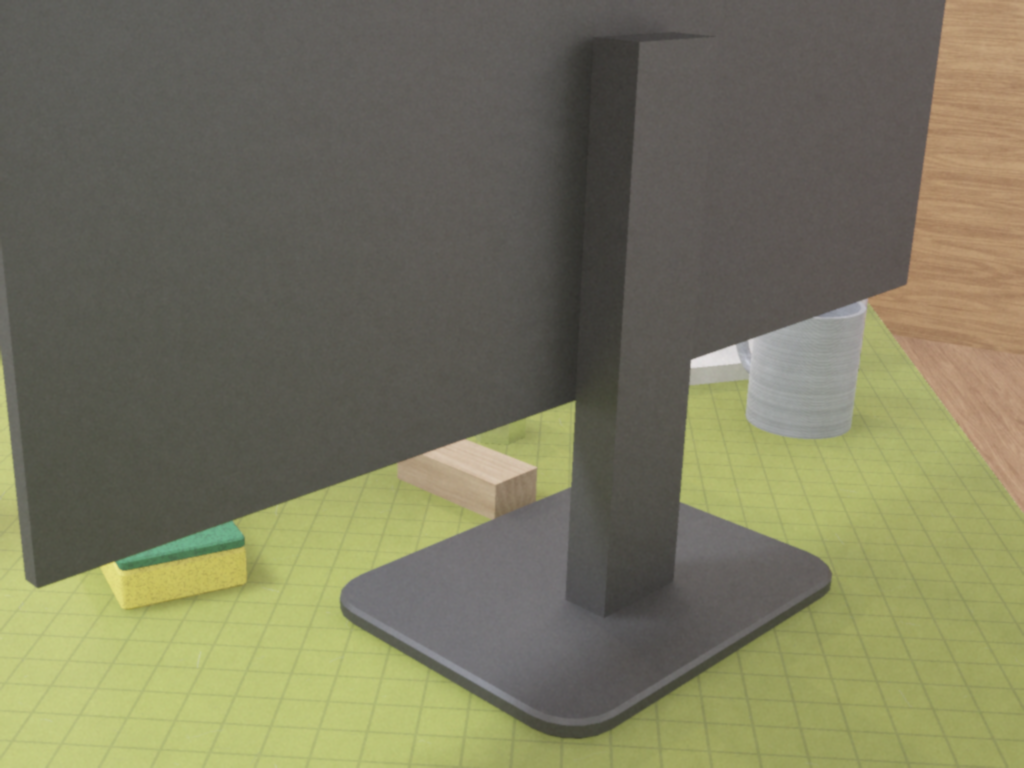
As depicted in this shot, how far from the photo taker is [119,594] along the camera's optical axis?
64.2 cm

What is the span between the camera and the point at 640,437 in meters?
0.613

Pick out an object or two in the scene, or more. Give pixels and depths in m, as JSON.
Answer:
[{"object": "block", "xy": [473, 478], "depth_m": 0.755}, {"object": "monitor", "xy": [442, 289], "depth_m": 0.531}]

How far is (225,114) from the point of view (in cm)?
43.6

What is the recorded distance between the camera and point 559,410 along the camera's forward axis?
0.922 m

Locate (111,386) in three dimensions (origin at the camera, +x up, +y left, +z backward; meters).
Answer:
(-0.001, 0.132, -0.431)

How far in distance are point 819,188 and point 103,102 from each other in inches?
17.22

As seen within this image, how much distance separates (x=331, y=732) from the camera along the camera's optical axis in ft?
1.814

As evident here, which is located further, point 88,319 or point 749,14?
point 749,14

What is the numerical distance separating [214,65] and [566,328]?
0.222 metres

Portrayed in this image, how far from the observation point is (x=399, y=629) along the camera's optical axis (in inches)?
24.20

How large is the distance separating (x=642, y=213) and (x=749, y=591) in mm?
210

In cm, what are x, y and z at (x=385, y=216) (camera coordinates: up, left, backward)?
(6.4, 4.8, -49.8)

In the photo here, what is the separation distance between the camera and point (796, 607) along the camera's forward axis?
655mm

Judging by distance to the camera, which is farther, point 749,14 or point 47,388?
point 749,14

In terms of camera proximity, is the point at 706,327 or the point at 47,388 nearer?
the point at 47,388

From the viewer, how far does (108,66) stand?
40.1 centimetres

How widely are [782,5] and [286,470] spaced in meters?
0.350
